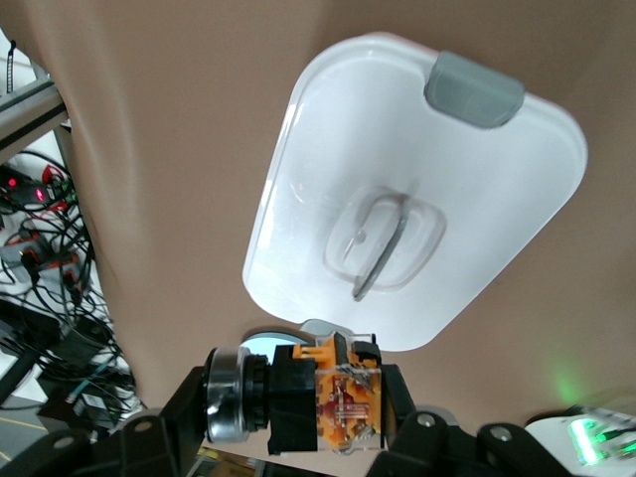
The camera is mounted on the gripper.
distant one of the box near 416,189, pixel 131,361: pixel 131,361
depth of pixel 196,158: 51.8 cm
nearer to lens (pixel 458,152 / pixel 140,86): pixel 458,152
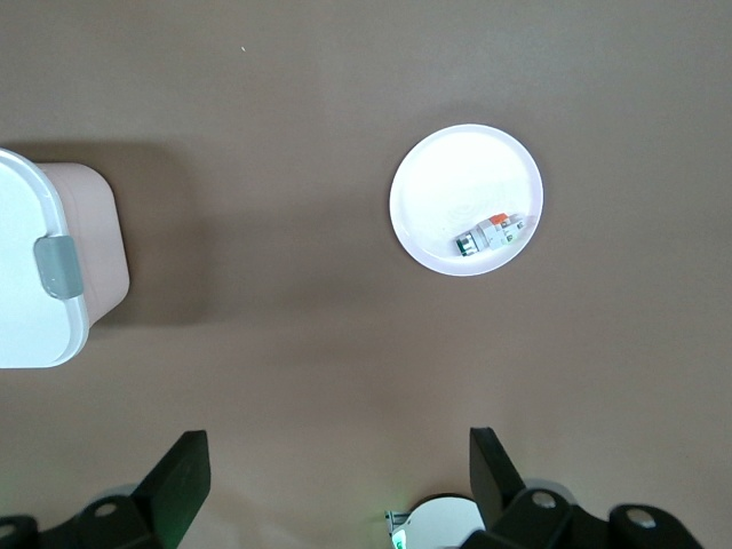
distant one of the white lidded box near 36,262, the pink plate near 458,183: the pink plate
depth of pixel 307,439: 67.8 cm
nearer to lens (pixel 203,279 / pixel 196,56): pixel 196,56
